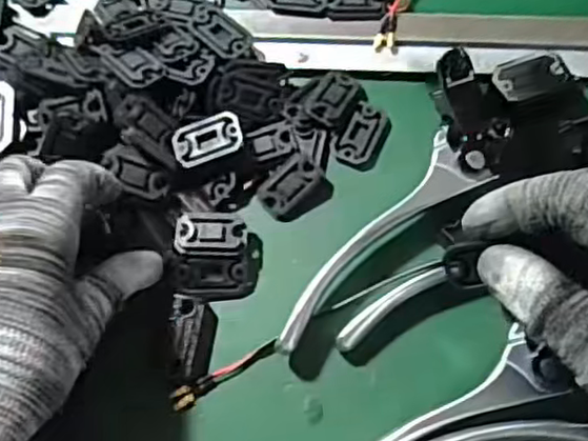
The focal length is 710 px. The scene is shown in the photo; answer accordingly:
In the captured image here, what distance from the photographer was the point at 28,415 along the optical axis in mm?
276

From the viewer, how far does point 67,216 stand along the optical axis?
309mm

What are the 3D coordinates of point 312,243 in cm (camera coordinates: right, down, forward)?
(1.1, 1.2, 38.2)

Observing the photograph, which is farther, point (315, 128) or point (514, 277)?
point (315, 128)

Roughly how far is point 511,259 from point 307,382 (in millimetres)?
141

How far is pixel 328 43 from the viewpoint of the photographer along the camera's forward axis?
410mm

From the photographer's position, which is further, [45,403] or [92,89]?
[92,89]

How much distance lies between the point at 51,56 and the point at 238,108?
0.353 ft

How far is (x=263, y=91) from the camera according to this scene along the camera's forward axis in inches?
15.64

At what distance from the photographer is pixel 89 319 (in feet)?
1.015

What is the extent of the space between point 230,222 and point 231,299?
0.131 feet

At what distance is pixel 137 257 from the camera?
1.158 feet

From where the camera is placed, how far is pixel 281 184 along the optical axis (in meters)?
0.386

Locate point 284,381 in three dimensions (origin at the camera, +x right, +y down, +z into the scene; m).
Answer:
(-0.004, 0.081, 0.360)

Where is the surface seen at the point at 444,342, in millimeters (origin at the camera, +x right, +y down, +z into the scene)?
(76, 61, 354)

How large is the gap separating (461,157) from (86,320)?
20.0cm

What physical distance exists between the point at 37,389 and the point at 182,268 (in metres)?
0.109

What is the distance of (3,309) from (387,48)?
0.249 meters

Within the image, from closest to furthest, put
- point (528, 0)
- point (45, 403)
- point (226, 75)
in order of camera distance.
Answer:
point (45, 403)
point (226, 75)
point (528, 0)

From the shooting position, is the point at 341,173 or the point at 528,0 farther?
the point at 528,0

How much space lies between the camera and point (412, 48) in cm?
40.6

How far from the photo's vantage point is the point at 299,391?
1.174 ft

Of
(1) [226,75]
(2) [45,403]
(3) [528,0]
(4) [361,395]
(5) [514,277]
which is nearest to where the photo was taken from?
(5) [514,277]
